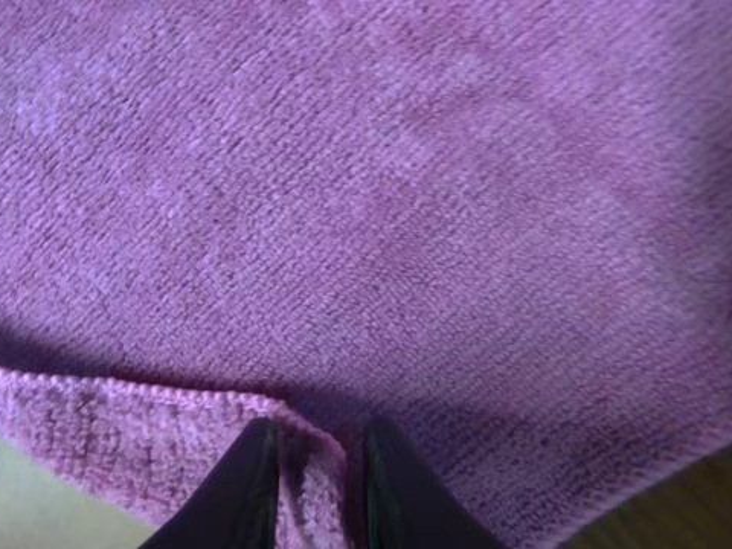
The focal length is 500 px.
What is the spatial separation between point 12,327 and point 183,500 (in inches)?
2.34

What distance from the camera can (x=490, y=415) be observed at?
0.10 metres

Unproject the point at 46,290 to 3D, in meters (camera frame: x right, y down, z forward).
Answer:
(-0.077, 0.004, 0.111)

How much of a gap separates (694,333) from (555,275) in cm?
2.7

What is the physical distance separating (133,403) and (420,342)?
2.56 inches

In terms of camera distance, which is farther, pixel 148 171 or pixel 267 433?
pixel 148 171

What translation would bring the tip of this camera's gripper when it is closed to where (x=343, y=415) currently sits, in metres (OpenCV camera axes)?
(0.005, -0.004, 0.011)

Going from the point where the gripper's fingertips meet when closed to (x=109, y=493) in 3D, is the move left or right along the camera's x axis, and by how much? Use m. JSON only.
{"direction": "left", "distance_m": 0.049}

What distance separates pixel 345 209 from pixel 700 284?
0.227 ft

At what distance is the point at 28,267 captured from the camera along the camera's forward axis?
11.2 centimetres

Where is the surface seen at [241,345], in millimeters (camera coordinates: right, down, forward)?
(-28, 16, 108)

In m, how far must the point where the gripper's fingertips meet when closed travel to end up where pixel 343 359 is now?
0.02

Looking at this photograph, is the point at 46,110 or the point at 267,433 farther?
the point at 46,110

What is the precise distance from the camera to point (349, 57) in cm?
10.6

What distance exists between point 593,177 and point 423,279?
3.8 cm

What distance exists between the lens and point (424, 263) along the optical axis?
4.13 inches

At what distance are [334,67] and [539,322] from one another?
2.67 inches

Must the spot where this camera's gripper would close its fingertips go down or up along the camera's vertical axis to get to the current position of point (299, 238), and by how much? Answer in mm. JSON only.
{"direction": "up", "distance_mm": 42}

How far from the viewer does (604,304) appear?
10.1cm

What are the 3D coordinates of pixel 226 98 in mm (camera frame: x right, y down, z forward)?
(-31, -39, 108)

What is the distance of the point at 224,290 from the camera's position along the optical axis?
4.26 inches

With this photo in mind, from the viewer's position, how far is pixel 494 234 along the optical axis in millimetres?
104

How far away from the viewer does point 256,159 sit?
0.11 metres

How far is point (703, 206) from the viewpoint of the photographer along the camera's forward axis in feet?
0.33
